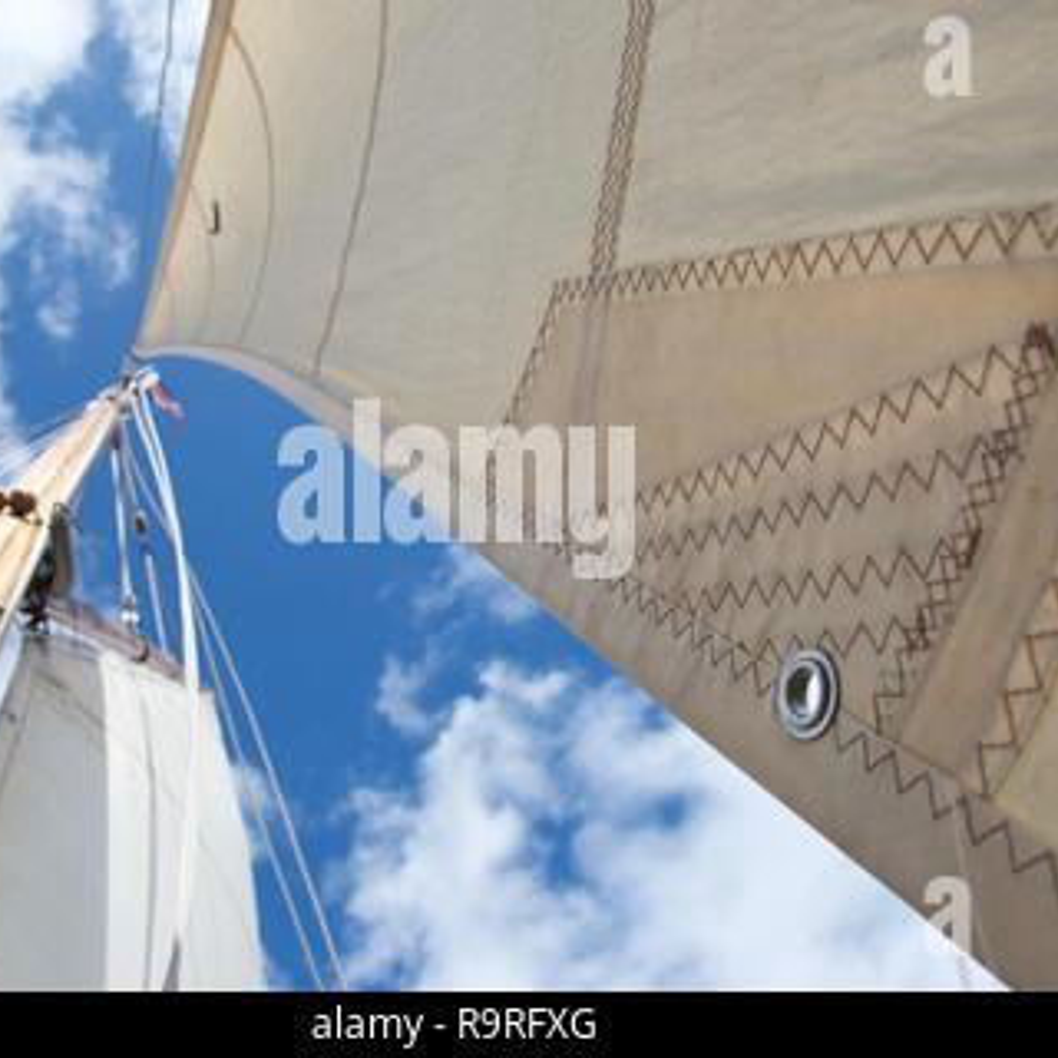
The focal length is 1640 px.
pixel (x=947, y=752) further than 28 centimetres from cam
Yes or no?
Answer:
yes
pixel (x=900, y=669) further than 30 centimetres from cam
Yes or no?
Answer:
yes
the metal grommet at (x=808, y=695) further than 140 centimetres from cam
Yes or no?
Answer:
no
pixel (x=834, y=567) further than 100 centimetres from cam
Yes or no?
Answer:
no
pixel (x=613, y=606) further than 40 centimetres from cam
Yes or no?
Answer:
yes
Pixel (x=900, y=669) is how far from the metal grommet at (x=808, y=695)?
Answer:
5.4 centimetres
